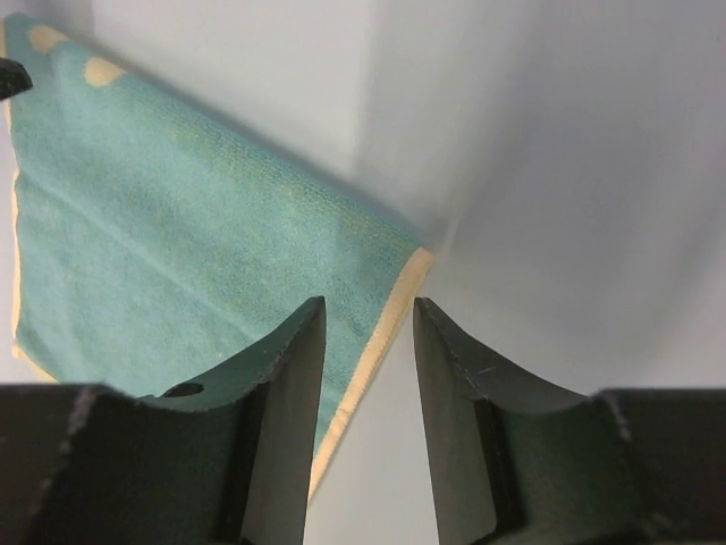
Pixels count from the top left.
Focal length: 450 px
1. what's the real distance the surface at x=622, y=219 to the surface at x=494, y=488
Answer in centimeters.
Around 11.3 cm
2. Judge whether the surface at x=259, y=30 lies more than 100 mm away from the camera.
Yes
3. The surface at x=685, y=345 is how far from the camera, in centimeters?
Around 13.9 cm
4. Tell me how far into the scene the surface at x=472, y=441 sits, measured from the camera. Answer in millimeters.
Around 67 mm
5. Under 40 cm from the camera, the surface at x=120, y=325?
Yes
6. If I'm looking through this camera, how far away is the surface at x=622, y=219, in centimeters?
Around 13.9 cm
